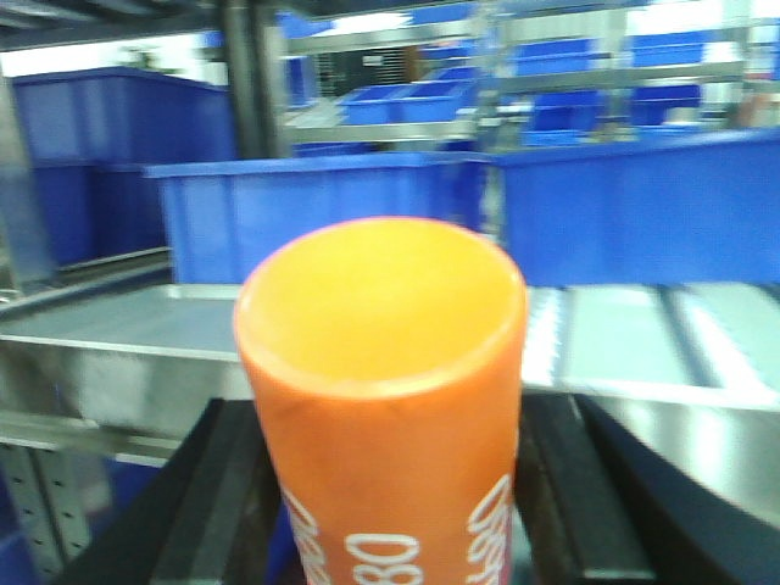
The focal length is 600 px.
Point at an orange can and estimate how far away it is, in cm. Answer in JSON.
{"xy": [384, 404], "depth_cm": 7.4}
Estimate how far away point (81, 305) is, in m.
0.68
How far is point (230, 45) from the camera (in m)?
0.98
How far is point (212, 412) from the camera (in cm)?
11.0
